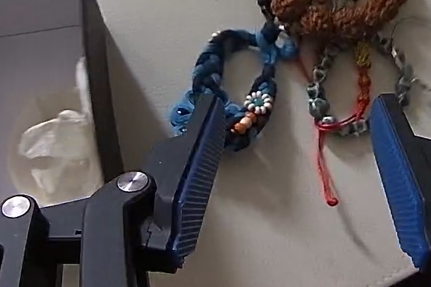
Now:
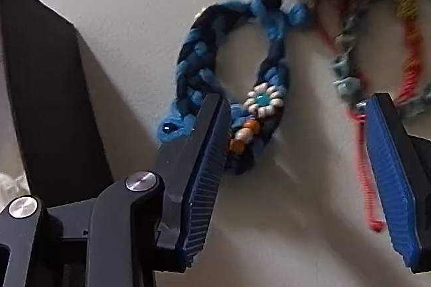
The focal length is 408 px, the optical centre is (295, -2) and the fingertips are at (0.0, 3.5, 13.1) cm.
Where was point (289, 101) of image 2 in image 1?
[273, 108]
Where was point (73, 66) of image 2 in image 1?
[102, 49]
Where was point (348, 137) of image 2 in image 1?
[311, 140]
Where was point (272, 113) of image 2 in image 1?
[264, 112]
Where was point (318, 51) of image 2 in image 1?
[295, 78]
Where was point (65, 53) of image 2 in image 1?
[101, 36]
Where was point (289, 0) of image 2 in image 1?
[282, 38]
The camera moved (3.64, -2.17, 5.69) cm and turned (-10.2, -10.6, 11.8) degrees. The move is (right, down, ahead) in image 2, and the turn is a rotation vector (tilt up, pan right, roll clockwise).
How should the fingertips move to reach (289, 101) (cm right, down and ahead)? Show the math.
Match in image 1: (273, 108)
Lens distortion: small
Corrected for the turn = (273, 108) rotated by (10.2, 10.6, -11.8) degrees = (363, 28)
Disparity in x = 363 - 289 = 74 px
Pixels from centre = 363 - 295 = 68 px
Depth = (focal length × move right - pixels from centre × move ahead) / disparity = (408 × 3.64 - 68 × 5.69) / 74 = (1485.12 - 386.92) / 74 = 1098.2 / 74 = 14.8 cm
Right of the camera = (x - centre x) × depth / focal length = (289 - 295) × 14.8 / 408 = -0.2 cm
Down from the camera = (y - centre y) × depth / focal length = (101 - (-2)) × 14.8 / 408 = 3.7 cm
Offset = (right, down, depth) - fingertips = (-0.2, 3.7, 14.8) - (0.0, 3.5, 13.1) = (-0.2, 0.2, 1.7) cm
Would closing now pinch that exact spot? no
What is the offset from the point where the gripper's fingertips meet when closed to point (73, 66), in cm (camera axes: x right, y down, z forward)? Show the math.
Match in image 1: (102, 49)
Lens distortion: too large to triangulate
Depth by eye ≈ 15.3 cm
Right of the camera ≈ -9.4 cm
Down from the camera ≈ 2.9 cm
Offset = (right, down, depth) - fingertips = (-9.4, 2.9, 15.3) - (0.0, 3.5, 13.1) = (-9.4, -0.6, 2.2) cm
Would closing now pinch that exact spot? no
